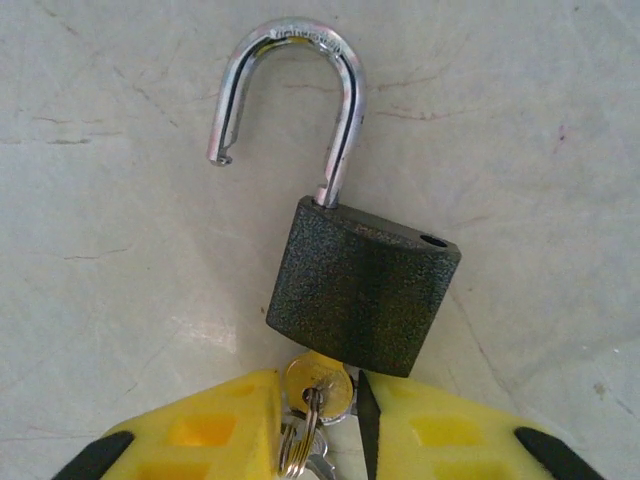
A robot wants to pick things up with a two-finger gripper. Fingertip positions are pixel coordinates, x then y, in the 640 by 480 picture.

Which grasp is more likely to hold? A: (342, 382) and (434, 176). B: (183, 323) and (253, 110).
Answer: A

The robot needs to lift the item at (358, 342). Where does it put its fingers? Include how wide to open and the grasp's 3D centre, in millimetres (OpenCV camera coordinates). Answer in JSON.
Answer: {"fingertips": [[234, 238], [484, 316]], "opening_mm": 56, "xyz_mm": [9, 8, 83]}

